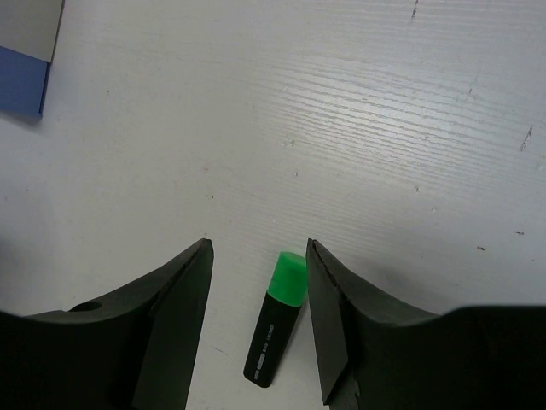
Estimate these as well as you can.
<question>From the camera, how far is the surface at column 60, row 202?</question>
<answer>About 34.0cm from the camera.</answer>
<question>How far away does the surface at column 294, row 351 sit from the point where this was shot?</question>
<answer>About 25.2cm.</answer>
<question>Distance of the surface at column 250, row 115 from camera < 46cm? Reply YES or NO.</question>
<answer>YES</answer>
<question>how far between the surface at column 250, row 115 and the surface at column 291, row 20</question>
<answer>Roughly 7.3cm in a straight line.</answer>
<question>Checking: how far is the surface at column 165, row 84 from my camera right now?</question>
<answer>It's about 28.3cm away.</answer>
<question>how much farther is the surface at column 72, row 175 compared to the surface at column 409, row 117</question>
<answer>Roughly 11.7cm farther from the camera.</answer>
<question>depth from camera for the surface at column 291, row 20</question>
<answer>About 23.9cm from the camera.</answer>
